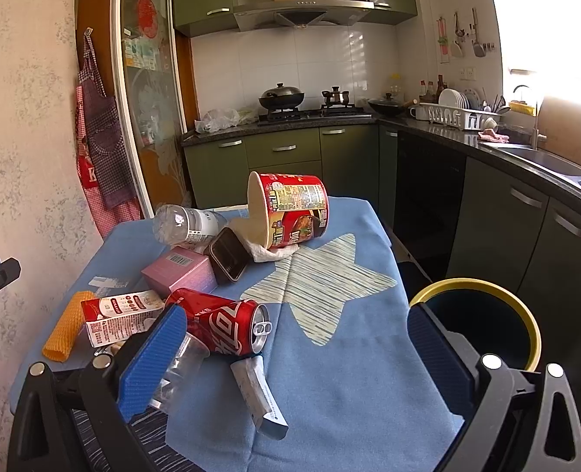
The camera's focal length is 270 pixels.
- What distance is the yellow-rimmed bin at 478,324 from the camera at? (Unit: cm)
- Approximately 37.7 cm.
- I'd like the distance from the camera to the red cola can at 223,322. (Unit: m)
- 0.247 m.
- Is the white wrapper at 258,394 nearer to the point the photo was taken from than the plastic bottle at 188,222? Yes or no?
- Yes.
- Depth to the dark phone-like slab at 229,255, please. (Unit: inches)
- I'd estimate 15.7 in.
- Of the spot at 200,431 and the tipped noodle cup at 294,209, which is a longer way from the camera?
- It's the tipped noodle cup at 294,209.
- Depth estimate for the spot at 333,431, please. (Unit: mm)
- Looks like 182 mm.
